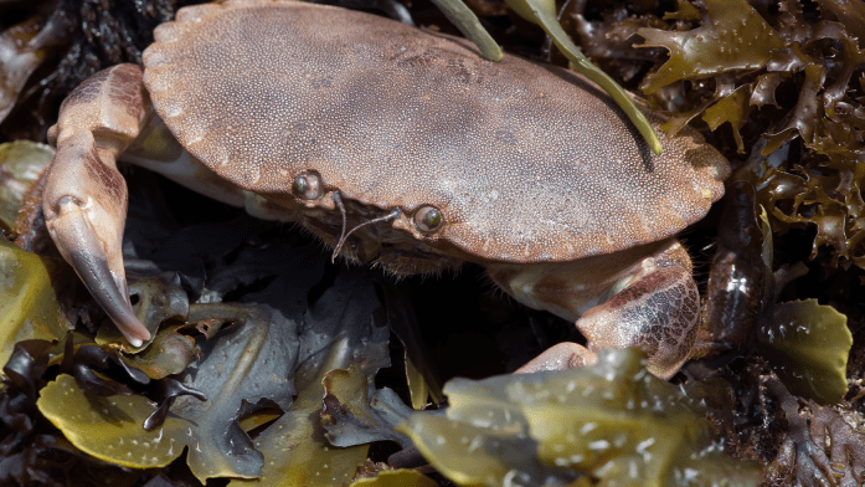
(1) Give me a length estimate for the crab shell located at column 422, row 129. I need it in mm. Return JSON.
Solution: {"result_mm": 135}
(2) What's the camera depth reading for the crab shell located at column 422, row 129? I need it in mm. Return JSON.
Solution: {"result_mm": 209}
